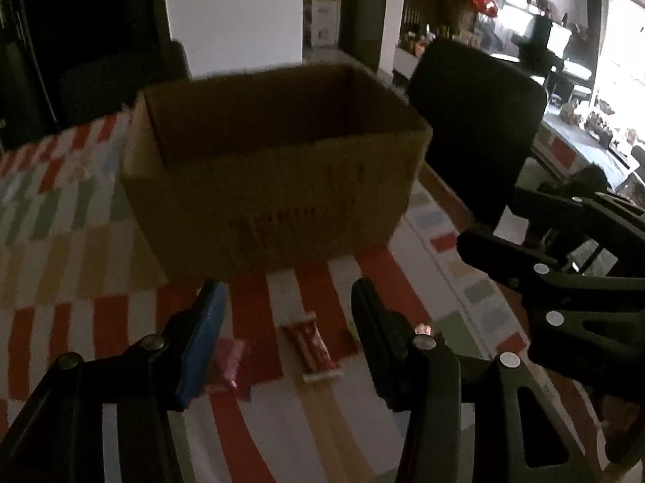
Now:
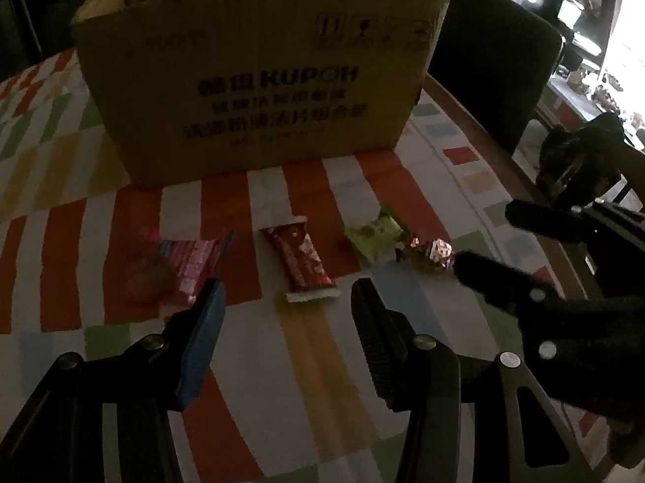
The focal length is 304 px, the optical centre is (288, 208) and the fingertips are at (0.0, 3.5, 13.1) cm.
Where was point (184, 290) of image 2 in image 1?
[227, 377]
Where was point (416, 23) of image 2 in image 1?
[404, 158]
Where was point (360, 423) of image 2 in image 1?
[360, 466]
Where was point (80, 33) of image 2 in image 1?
[130, 186]
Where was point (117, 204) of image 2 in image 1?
[158, 304]
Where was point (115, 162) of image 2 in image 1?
[150, 260]
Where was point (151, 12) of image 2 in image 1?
[189, 178]
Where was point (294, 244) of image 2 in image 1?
[307, 337]
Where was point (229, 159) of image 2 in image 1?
[251, 267]
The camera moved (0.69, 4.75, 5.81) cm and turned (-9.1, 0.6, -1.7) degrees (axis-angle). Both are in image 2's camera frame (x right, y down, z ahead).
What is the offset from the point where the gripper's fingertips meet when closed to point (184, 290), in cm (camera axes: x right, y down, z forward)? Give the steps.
Same point in image 1: (227, 377)
Lens distortion: too large to triangulate
Estimated depth ≈ 15.8 cm
Right of the camera ≈ -5.7 cm
Down from the camera ≈ 4.6 cm
Offset = (right, down, depth) - fingertips = (-5.7, 4.6, 15.8) - (0.0, 3.5, 13.1) = (-5.7, 1.1, 2.7) cm
Between the fingers? no
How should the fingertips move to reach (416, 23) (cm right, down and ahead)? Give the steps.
Same point in image 1: (404, 158)
Lens distortion: too large to triangulate
Estimated depth ≈ 15.6 cm
Right of the camera ≈ 8.3 cm
Down from the camera ≈ -11.8 cm
Offset = (right, down, depth) - fingertips = (8.3, -11.8, 15.6) - (0.0, 3.5, 13.1) = (8.3, -15.3, 2.5) cm
Between the fingers? no
